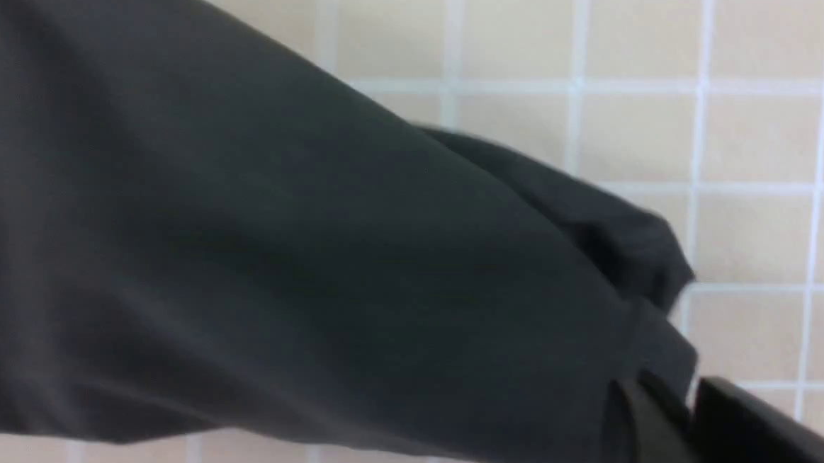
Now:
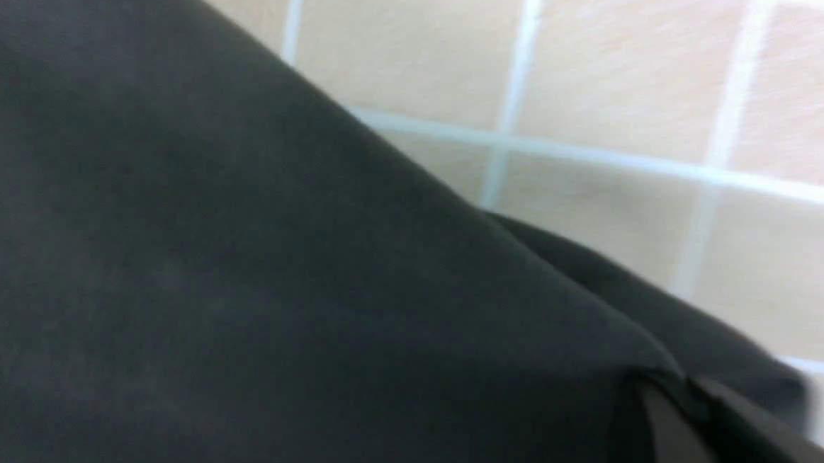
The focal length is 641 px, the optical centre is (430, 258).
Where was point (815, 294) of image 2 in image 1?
[679, 154]
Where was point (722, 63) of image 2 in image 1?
[597, 29]
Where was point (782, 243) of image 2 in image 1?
[652, 127]
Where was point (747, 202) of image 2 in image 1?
[626, 105]
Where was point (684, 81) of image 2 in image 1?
[577, 43]
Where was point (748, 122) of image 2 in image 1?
[618, 60]
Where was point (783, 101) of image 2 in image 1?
[637, 45]
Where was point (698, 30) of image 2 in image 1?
[580, 13]
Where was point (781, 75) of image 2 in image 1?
[633, 30]
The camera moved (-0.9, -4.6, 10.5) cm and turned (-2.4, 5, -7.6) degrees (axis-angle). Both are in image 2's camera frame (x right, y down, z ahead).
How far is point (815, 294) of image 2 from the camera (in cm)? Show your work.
Same point in image 1: (679, 154)
Lens distortion: small
With the camera's turn undone = (679, 154) rotated by (2.4, -5, 7.6) degrees = (631, 159)
Shift in x = 631 - 815 = -184 px
Pixels from centre = 631 - 430 = 201 px
Depth = (focal length × move right - pixels from centre × move ahead) / shift = (641 × (-0.9) - 201 × 10.5) / (-184) = (-576.9 - 2110.5) / (-184) = -2687.4 / (-184) = 14.6 cm
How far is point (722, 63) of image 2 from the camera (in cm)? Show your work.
Same point in image 1: (597, 29)
Lens distortion: small
With the camera's turn undone = (597, 29) rotated by (2.4, -5, 7.6) degrees = (571, 24)
Shift in x = 571 - 722 = -151 px
Pixels from centre = 571 - 430 = 141 px
Depth = (focal length × move right - pixels from centre × move ahead) / shift = (641 × (-0.9) - 141 × 10.5) / (-151) = (-576.9 - 1480.5) / (-151) = -2057.4 / (-151) = 13.6 cm
